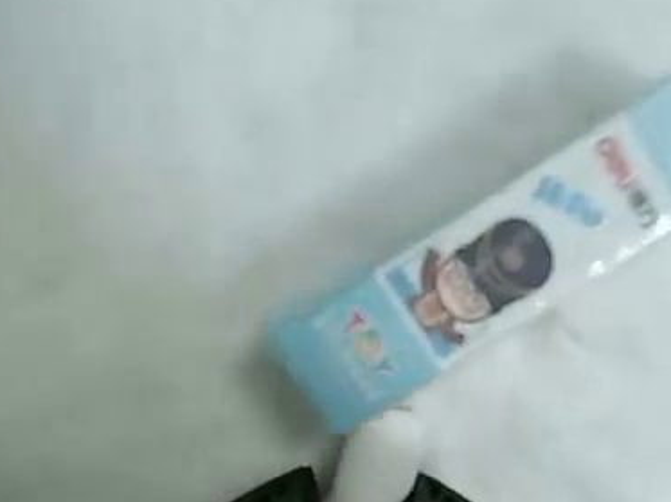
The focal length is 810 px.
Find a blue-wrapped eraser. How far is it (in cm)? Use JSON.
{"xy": [360, 344], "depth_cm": 13.5}
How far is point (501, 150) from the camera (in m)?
0.134
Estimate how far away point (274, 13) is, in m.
0.130
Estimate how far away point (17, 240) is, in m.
0.141
